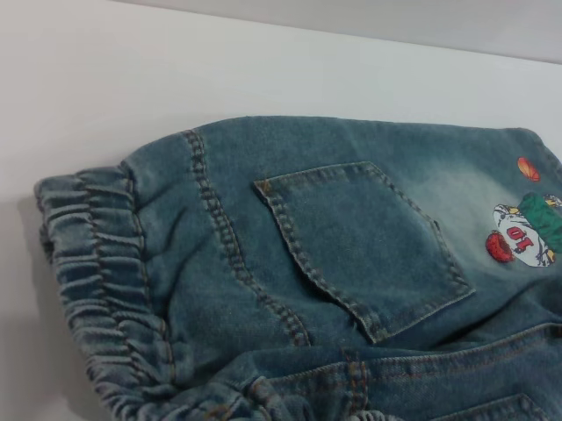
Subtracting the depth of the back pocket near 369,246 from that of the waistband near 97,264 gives -0.105 meters.
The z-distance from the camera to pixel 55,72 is 0.320 meters.
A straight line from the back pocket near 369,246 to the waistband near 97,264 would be 0.178 meters long.
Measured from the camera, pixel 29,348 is 0.240 meters away.
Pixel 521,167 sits 0.521 meters from the camera.
